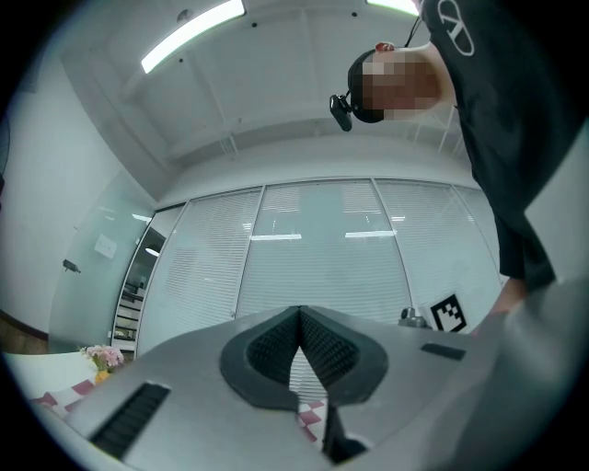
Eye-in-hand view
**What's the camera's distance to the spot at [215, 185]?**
Roughly 1.5 meters

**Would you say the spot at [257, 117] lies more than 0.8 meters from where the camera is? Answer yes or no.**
Yes

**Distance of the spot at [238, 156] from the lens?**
Roughly 1.9 meters

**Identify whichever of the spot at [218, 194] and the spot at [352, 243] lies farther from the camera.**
The spot at [218, 194]

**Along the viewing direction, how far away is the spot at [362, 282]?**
Roughly 0.8 meters

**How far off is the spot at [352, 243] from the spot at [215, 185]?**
Roughly 1.7 meters

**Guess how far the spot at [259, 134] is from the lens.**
Roughly 1.8 meters

